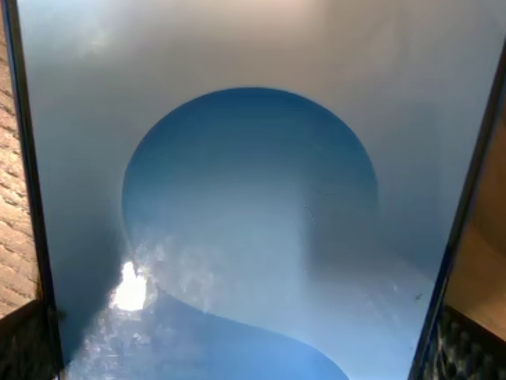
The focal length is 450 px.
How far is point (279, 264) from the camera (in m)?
0.083
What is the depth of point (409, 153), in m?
0.076
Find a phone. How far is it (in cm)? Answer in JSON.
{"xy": [261, 60], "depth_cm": 6.9}
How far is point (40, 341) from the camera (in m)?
0.088
